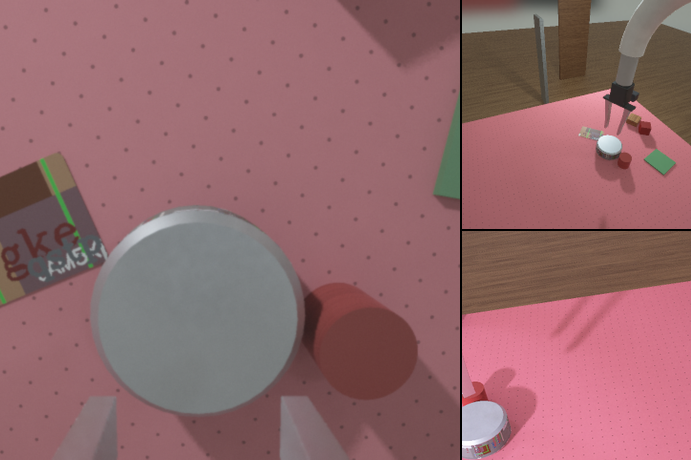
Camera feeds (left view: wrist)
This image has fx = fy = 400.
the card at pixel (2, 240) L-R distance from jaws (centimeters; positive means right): -8.9
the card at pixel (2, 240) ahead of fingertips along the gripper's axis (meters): 0.096
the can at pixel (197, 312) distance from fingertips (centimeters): 6.3
